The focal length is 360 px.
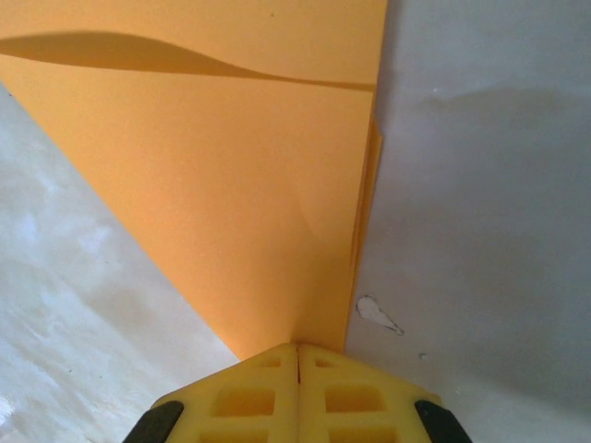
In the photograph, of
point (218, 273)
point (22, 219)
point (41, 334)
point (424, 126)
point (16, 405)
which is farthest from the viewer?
point (16, 405)

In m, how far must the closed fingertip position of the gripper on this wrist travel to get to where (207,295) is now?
0.029

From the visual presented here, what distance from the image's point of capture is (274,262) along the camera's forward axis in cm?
8.2

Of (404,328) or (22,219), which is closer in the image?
(404,328)

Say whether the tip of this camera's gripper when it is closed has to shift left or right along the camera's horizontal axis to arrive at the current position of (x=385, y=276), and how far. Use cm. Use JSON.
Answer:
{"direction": "right", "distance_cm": 1.8}

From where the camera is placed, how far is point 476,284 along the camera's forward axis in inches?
2.74

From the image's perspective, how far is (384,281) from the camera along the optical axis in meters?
0.076

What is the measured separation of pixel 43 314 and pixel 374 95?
0.135 m

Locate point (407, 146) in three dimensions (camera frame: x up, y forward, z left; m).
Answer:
(0.014, 0.065, -0.020)

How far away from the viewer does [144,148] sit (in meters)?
0.083

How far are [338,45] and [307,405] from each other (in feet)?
0.203

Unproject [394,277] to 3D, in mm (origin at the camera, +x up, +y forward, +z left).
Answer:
(-11, 75, -21)

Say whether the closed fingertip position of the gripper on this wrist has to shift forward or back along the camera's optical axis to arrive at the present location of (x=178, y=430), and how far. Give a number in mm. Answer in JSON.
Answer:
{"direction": "back", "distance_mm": 37}

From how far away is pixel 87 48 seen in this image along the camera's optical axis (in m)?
0.079

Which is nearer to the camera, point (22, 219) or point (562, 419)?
point (562, 419)

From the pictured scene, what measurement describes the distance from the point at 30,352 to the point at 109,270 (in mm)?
73

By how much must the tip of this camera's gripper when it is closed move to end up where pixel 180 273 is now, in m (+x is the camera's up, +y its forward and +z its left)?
(0.023, 0.002, 0.031)

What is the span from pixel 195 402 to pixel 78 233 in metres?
0.069

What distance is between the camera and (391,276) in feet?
0.247

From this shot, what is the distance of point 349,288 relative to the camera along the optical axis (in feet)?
0.257

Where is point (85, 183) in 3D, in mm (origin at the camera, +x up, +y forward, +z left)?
(11, 97, 57)

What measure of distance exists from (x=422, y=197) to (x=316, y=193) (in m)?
0.020

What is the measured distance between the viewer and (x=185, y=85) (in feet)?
0.241

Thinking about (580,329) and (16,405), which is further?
(16,405)

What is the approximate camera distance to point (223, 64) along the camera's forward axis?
0.227 feet

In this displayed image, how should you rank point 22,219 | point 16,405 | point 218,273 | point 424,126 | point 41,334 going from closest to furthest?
point 424,126, point 218,273, point 22,219, point 41,334, point 16,405

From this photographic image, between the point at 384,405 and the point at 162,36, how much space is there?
0.082 m
